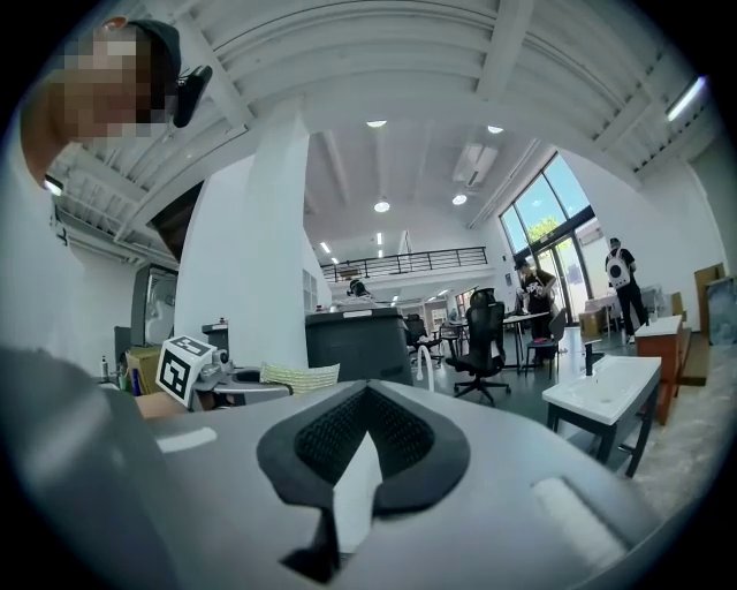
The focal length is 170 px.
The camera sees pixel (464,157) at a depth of 3.72 m.
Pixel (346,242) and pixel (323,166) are 2.84 m apart.
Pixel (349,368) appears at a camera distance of 0.77 m.
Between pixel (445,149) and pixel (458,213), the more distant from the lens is pixel (458,213).
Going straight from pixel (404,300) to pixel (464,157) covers 5.62 m.
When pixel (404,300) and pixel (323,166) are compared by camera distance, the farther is pixel (404,300).
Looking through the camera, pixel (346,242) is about 6.49 m away.
